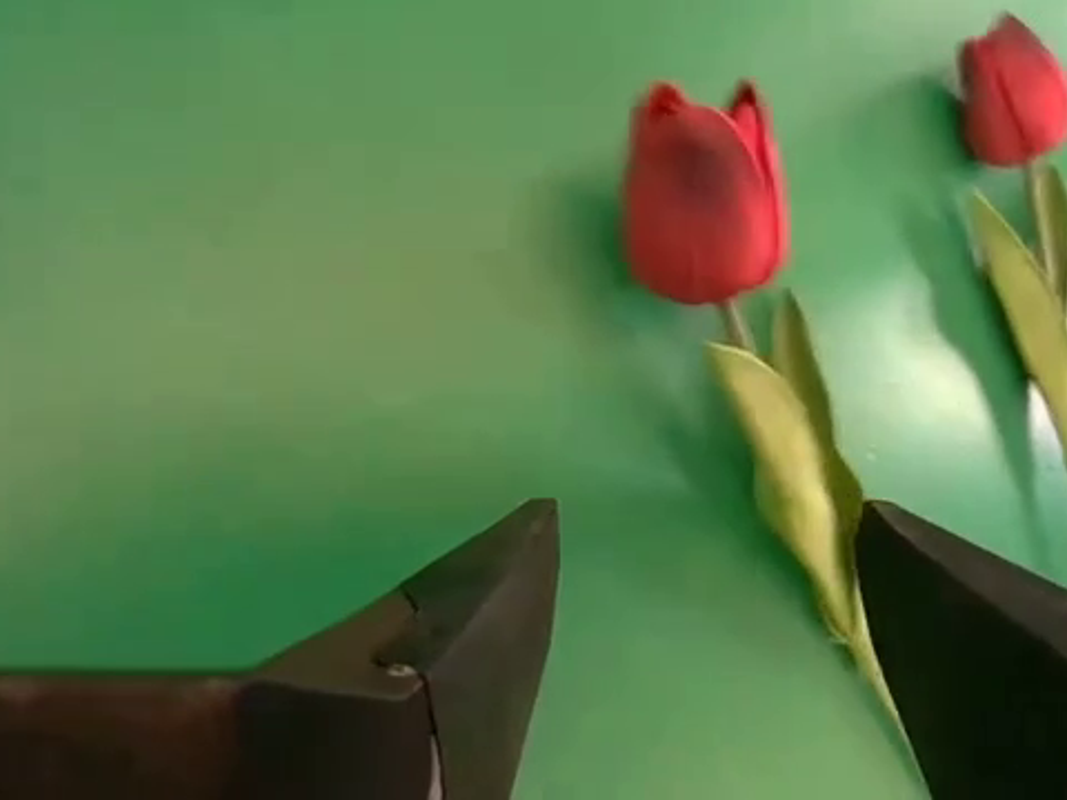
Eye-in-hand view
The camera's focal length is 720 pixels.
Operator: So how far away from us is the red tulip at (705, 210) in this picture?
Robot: Roughly 15.3cm from the viewpoint.
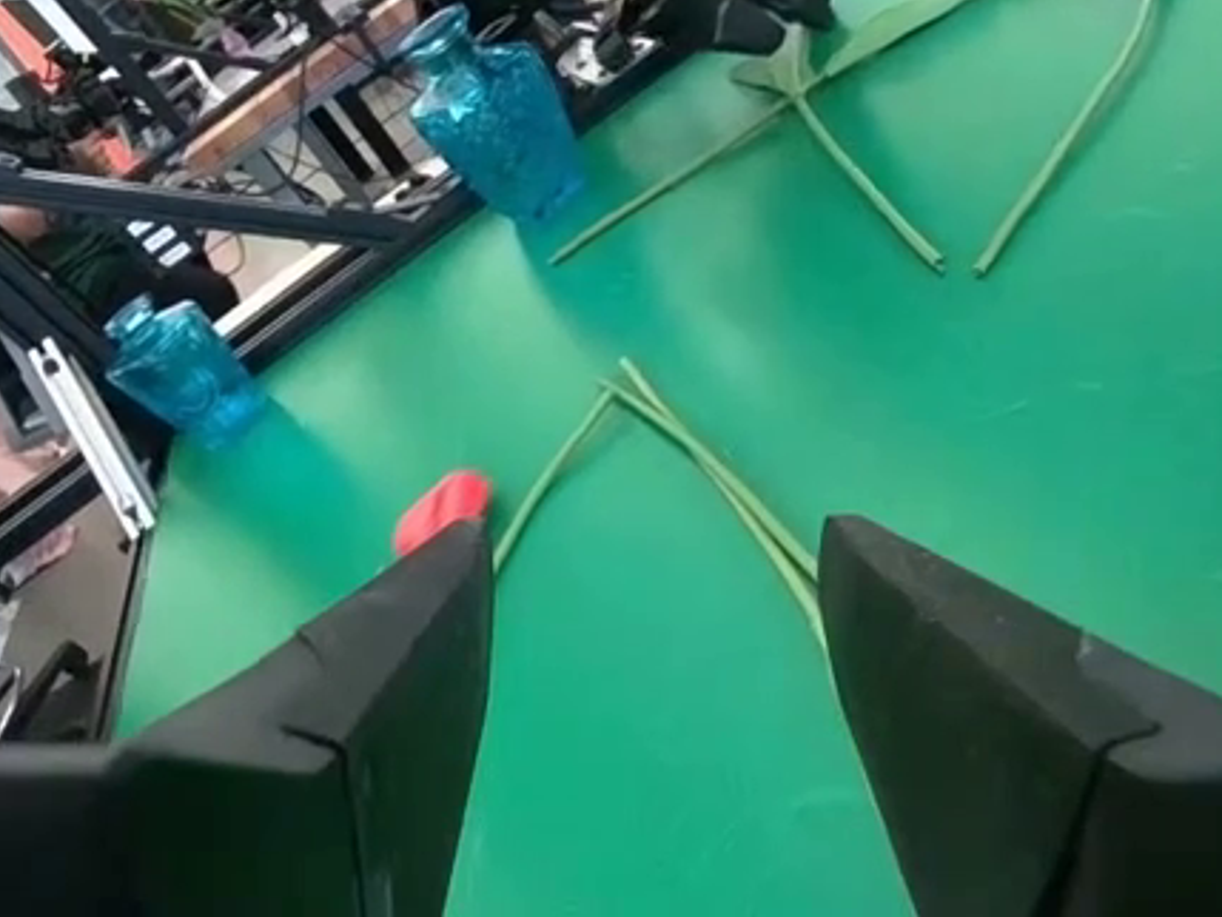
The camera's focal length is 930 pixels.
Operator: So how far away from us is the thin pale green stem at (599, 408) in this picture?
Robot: Roughly 39.1cm from the viewpoint.
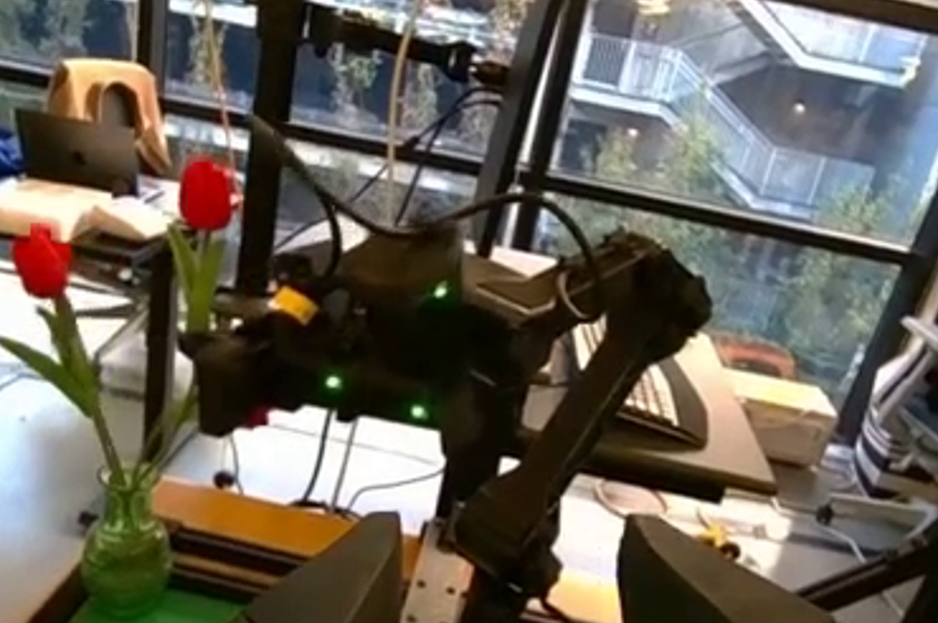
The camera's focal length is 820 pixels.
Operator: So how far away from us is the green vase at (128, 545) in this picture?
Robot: Roughly 68.7cm from the viewpoint.
